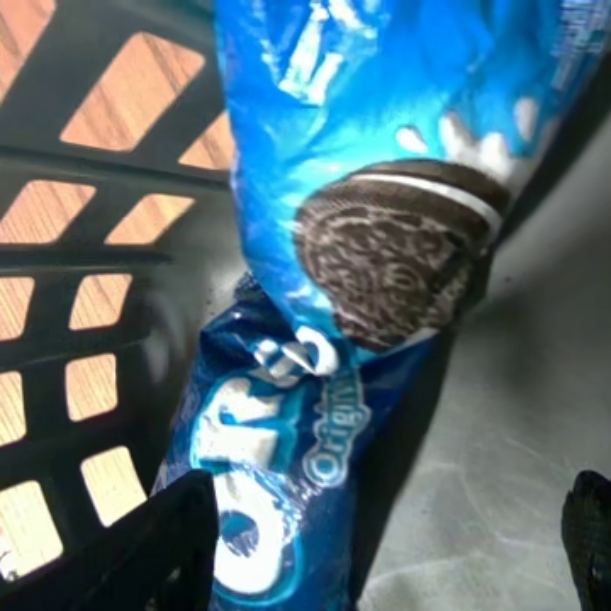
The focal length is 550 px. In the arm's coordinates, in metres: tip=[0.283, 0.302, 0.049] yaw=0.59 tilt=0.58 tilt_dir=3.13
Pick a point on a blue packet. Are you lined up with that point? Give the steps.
Blue packet: pixel (401, 99)
Spot straight below the gripper: (447, 442)
Gap right in the image: about 0.011 m, after correcting for the viewing angle (in raw pixels, the point is left of the landing spot)
Gap up in the image: about 0.063 m
Image right, in the arm's axes = (cos(yaw), sin(yaw)) = (cos(0.59), sin(0.59)) = (0.831, 0.556)
Image up, in the arm's axes = (-sin(yaw), cos(yaw)) = (-0.556, 0.831)
Move = gap right * image right + gap up * image up = 0.011 * (0.831, 0.556) + 0.063 * (-0.556, 0.831) = (-0.026, 0.058) m
Goal = tip + move = (0.283, 0.302) + (-0.026, 0.058) = (0.257, 0.360) m
Distance to move = sqrt((-0.026)^2 + 0.058^2) = 0.064 m
Lined up (within 0.02 m)? 0.064 >= 0.02, so no
